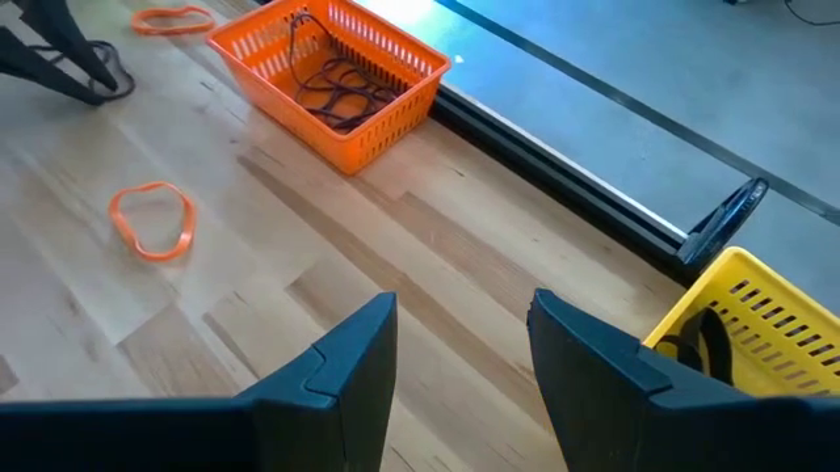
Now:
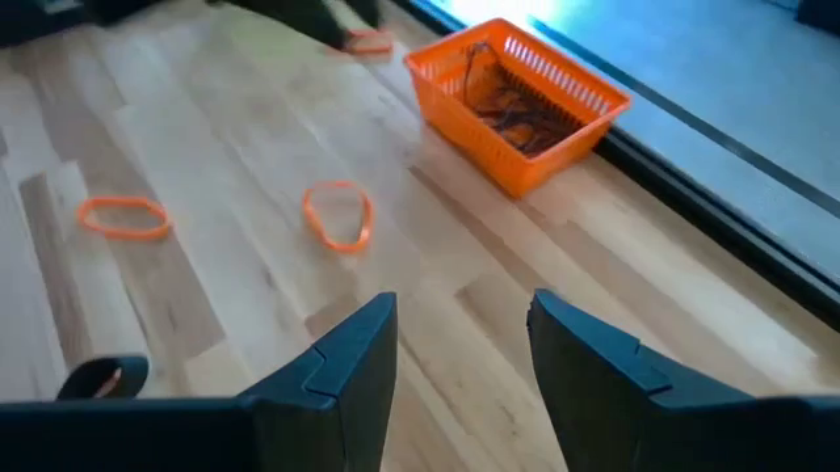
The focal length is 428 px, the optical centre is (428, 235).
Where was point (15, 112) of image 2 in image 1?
out of view
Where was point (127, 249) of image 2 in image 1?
out of view
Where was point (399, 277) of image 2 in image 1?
[227, 279]
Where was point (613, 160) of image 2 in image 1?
[446, 122]
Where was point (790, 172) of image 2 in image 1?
[663, 112]
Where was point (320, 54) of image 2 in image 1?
[128, 39]
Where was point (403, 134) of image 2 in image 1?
[229, 120]
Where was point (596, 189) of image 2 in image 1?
[433, 156]
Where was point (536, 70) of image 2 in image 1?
[362, 37]
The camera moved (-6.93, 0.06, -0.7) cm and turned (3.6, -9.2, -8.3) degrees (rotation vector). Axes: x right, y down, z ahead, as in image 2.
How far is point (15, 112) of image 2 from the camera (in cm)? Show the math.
Same point in image 1: out of view, so can't triangulate
Depth ≈ 39.5 cm
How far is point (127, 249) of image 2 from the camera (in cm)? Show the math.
Same point in image 1: out of view, so can't triangulate
Depth ≈ 31.0 cm
